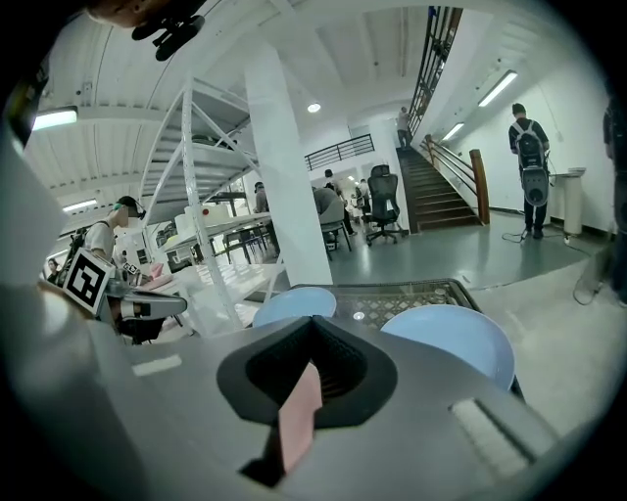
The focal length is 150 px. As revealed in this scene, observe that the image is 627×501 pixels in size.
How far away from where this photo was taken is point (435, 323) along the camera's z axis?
0.242 m

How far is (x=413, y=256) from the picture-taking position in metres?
1.503

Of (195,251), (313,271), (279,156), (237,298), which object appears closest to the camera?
(237,298)

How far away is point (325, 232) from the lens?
2.056 meters

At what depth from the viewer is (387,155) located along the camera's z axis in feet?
7.027

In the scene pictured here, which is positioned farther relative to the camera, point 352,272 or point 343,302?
point 352,272

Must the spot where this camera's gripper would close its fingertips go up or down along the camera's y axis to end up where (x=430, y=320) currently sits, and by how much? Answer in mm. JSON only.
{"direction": "down", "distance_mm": 114}

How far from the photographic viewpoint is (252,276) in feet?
3.326

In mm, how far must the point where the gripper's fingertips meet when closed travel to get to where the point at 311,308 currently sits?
366

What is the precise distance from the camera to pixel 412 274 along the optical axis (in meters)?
1.194

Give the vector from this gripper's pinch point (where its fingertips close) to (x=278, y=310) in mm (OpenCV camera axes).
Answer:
(-112, 169, 354)

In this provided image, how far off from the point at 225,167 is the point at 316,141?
22.867 feet

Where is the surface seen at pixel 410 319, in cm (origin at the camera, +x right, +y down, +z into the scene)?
(21.0, 16.5, 26.9)

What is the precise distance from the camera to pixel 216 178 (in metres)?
1.059

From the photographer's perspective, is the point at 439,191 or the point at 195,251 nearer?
the point at 439,191

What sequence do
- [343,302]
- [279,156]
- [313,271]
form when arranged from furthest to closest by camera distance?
[313,271] > [279,156] > [343,302]

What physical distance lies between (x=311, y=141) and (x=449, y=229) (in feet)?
22.816

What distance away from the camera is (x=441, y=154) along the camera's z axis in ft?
9.089

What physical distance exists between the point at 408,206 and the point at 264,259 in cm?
297.2

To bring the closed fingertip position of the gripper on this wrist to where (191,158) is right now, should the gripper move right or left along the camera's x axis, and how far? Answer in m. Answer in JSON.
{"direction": "left", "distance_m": 0.548}

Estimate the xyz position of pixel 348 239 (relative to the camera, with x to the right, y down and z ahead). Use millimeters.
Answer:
(520, -76, 2241)

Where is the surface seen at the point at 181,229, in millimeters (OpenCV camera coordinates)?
(-772, -85, 687)

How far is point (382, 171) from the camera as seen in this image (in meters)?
1.868

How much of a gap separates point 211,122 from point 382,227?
240.2 cm

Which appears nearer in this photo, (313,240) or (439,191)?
(313,240)

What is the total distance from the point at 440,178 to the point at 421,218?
1710 mm

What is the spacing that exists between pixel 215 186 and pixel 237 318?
48.67 inches
